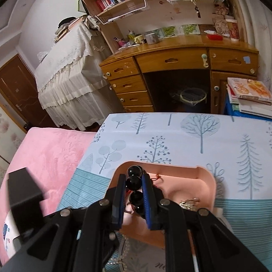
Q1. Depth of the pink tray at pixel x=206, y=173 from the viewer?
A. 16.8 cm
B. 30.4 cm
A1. A. 16.8 cm

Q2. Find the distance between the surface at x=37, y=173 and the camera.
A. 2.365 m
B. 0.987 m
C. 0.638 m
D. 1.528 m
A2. C. 0.638 m

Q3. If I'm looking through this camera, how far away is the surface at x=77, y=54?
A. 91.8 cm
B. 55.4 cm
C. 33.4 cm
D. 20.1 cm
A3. A. 91.8 cm

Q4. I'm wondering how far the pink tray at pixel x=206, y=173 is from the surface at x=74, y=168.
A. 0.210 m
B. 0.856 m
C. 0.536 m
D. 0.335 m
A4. C. 0.536 m

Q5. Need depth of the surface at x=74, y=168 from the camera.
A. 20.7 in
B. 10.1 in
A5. A. 20.7 in

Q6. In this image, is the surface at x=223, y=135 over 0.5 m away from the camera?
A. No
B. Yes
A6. A. No

